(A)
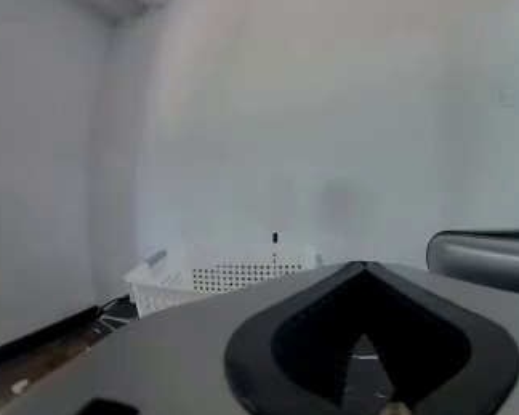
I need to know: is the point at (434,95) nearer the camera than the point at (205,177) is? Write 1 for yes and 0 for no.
1
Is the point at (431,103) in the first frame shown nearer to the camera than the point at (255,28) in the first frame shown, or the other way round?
point at (431,103) in the first frame shown
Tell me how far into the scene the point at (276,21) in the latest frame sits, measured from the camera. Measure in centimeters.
91.8
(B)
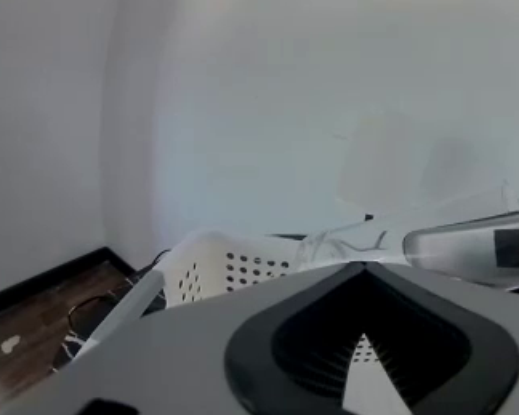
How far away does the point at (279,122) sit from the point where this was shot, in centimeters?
69.8
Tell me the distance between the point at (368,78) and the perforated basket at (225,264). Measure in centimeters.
53.8
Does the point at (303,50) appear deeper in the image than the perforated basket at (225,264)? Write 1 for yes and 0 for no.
1
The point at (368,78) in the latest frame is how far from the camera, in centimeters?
51.2
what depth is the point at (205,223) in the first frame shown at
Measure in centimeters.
122.3
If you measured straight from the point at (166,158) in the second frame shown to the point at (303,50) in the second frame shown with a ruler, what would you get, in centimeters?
69.7
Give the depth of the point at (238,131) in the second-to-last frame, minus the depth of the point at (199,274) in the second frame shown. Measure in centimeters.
76.9
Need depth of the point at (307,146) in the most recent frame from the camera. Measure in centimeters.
67.5
